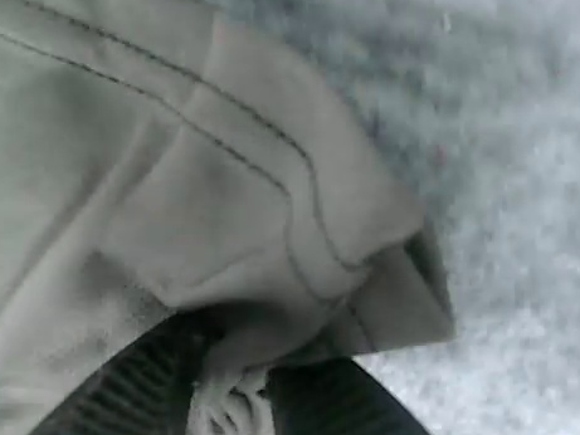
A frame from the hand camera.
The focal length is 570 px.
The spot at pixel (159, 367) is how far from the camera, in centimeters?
10.5 cm
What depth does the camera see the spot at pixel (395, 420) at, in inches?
3.7 in
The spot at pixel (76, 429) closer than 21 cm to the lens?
yes
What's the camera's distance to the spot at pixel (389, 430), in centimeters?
9.1 cm
